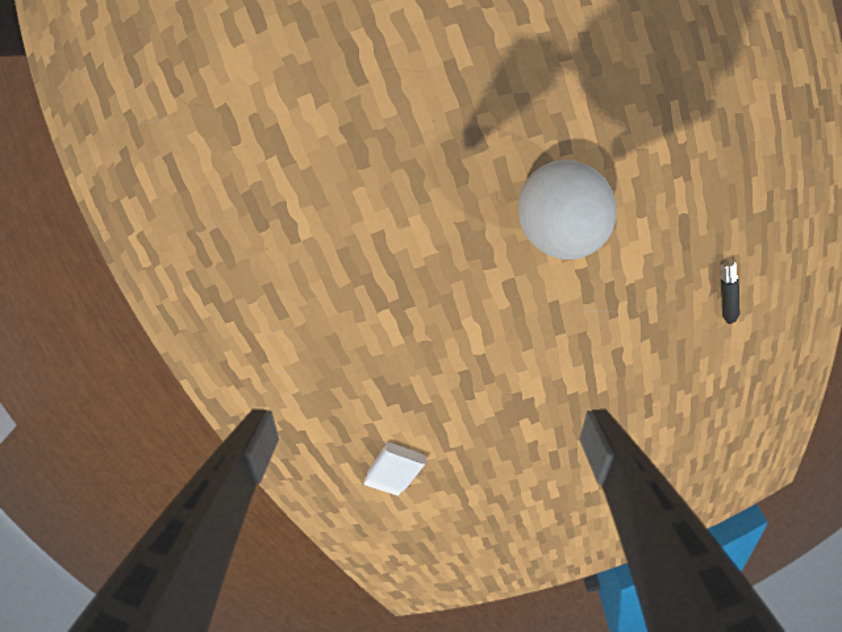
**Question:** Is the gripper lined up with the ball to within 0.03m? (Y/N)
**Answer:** N

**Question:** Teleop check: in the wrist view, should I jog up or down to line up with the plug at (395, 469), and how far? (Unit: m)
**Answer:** Moving 0.189m down aligns it.

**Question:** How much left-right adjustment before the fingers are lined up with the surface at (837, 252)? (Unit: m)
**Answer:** Maybe 0.401m right.

